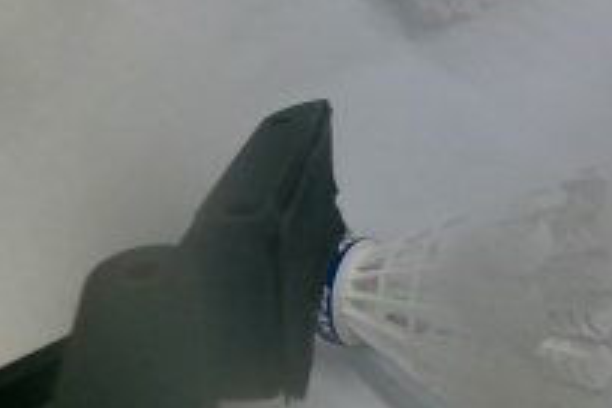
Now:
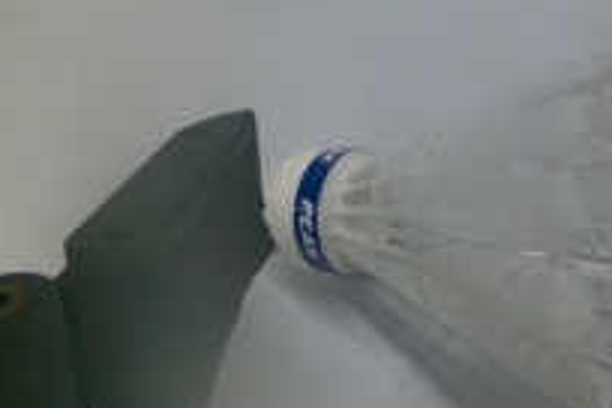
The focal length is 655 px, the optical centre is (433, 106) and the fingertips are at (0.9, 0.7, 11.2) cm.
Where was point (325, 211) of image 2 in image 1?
[338, 294]
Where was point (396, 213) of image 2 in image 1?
[399, 299]
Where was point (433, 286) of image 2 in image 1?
[428, 361]
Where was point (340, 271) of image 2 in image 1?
[348, 344]
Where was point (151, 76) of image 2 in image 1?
[177, 153]
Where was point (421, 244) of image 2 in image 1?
[419, 326]
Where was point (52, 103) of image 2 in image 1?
[88, 176]
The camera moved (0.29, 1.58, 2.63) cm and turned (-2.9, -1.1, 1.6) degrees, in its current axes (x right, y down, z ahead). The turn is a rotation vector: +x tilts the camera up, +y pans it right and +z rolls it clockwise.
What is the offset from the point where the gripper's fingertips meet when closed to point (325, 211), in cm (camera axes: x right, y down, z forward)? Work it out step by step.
In image 1: (338, 294)
Lens distortion: small
Corrected for the turn = (338, 294) rotated by (2.9, 1.1, -1.6) degrees = (357, 261)
Disparity in y = 261 − 211 = 50 px
Pixels from centre = 261 − 106 = 155 px
Depth = (focal length × move down − pixels from centre × move ahead) ÷ disparity = (655 × 1.58 − 155 × 2.63) ÷ 50 = (1034.9 − 407.65) ÷ 50 = 627.25 ÷ 50 = 12.5 cm
Right of the camera = (x − centre x) × depth ÷ focal length = (325 − 433) × 12.5 ÷ 655 = -2.1 cm
Down from the camera = (y − centre y) × depth ÷ focal length = (211 − 106) × 12.5 ÷ 655 = 2.0 cm
From the fingertips = (right, down, depth) − fingertips = (-2.1, 2.0, 12.5) − (0.9, 0.7, 11.2) = (-3.0, 1.3, 1.3) cm
Would closing now pinch that exact spot? maybe
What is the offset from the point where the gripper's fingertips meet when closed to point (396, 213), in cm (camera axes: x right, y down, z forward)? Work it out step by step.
In image 1: (399, 299)
Lens distortion: small
Corrected for the turn = (399, 299) rotated by (2.9, 1.1, -1.6) degrees = (417, 264)
Disparity in y = 264 − 213 = 51 px
Pixels from centre = 264 − 106 = 158 px
Depth = (focal length × move down − pixels from centre × move ahead) ÷ disparity = (655 × 1.58 − 158 × 2.63) ÷ 51 = (1034.9 − 415.54) ÷ 51 = 619.36 ÷ 51 = 12.1 cm
Right of the camera = (x − centre x) × depth ÷ focal length = (396 − 433) × 12.1 ÷ 655 = -0.7 cm
Down from the camera = (y − centre y) × depth ÷ focal length = (213 − 106) × 12.1 ÷ 655 = 2.0 cm
From the fingertips = (right, down, depth) − fingertips = (-0.7, 2.0, 12.1) − (0.9, 0.7, 11.2) = (-1.6, 1.3, 0.9) cm
Would closing now pinch that exact spot? maybe
